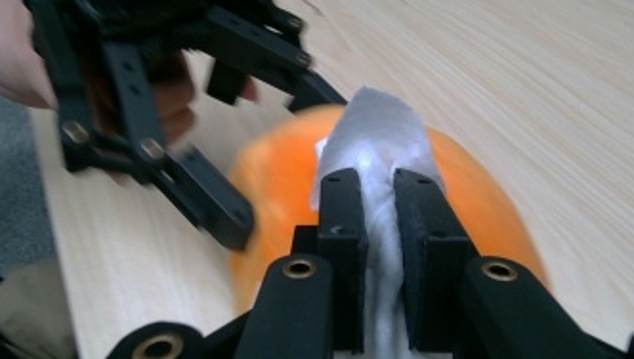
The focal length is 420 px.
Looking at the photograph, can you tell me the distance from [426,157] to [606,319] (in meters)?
0.17

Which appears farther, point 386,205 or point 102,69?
point 102,69

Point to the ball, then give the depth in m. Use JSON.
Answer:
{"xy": [264, 180], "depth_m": 0.123}

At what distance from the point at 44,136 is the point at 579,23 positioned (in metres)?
0.46

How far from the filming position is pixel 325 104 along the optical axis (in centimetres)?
18.1

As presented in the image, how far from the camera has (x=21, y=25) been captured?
0.598 feet

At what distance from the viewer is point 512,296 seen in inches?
2.35

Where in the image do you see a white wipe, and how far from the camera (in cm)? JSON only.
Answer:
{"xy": [373, 134], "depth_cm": 12.1}

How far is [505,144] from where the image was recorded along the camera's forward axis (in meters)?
0.28

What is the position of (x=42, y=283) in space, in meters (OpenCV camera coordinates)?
(-0.209, 0.079, 0.325)

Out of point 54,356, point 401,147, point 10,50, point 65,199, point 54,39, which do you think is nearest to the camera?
point 401,147

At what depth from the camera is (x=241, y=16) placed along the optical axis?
0.20 meters

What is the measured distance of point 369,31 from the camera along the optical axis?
0.37 m

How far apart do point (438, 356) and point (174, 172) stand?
0.332 ft

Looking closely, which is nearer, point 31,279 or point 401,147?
point 401,147

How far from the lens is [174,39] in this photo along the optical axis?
174 mm

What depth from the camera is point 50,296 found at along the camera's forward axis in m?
0.32

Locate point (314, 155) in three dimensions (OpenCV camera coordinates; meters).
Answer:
(-0.001, -0.007, 0.121)

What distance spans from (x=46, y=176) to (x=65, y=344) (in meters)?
0.12
